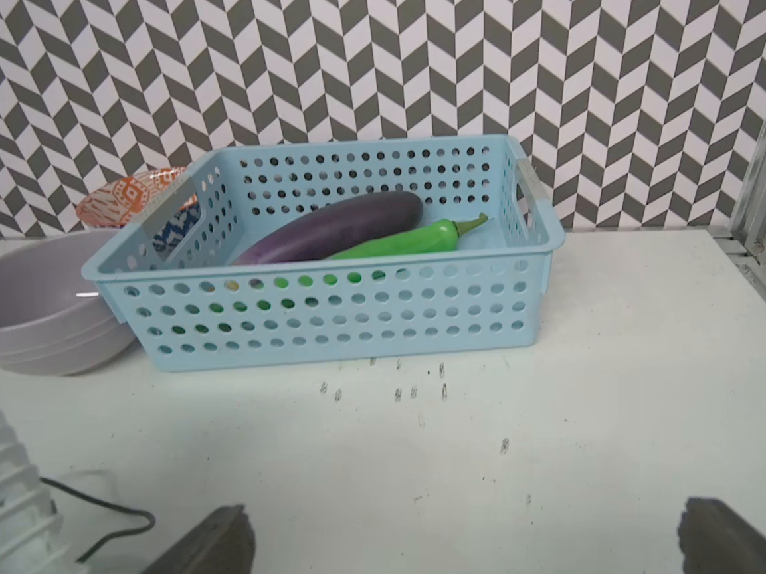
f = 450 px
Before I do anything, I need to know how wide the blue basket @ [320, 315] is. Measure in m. Around 0.300 m, I'd say.
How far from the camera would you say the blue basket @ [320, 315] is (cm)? It's 28.9 cm away.
